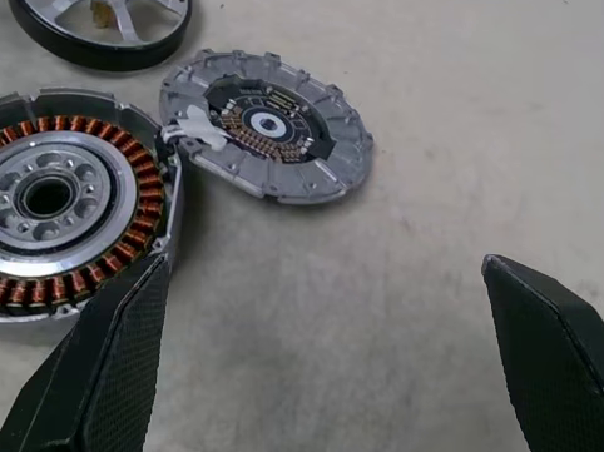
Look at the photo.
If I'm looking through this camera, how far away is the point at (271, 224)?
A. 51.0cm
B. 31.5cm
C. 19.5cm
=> C
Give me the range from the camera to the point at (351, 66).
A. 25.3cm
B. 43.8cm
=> A
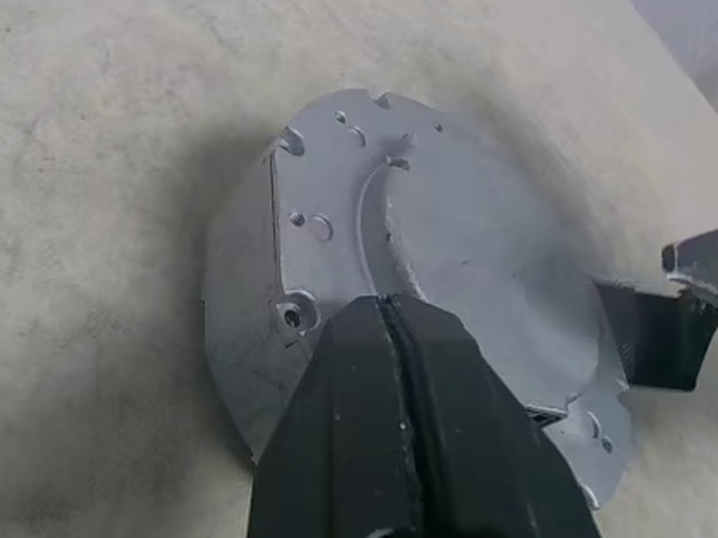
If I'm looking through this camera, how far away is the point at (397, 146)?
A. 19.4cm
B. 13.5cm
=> B
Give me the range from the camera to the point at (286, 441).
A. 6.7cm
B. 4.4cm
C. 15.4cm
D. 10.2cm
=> A
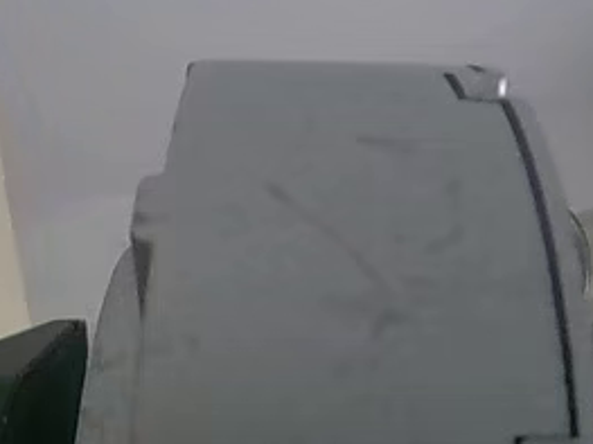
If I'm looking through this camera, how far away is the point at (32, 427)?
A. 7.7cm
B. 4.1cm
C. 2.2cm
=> A
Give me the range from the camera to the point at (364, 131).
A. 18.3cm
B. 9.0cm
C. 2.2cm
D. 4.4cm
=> B
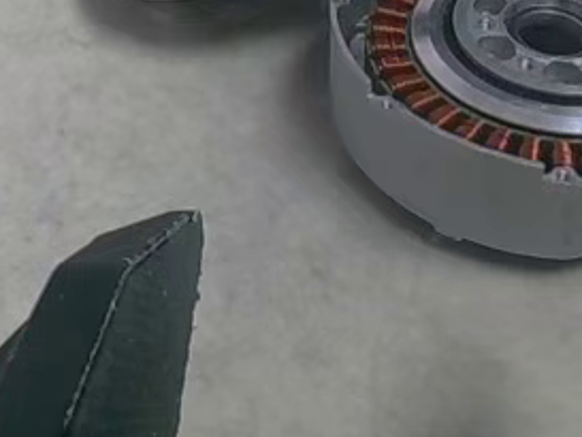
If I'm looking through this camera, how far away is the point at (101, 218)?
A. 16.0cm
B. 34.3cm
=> A
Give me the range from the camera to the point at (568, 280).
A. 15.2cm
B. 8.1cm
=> A
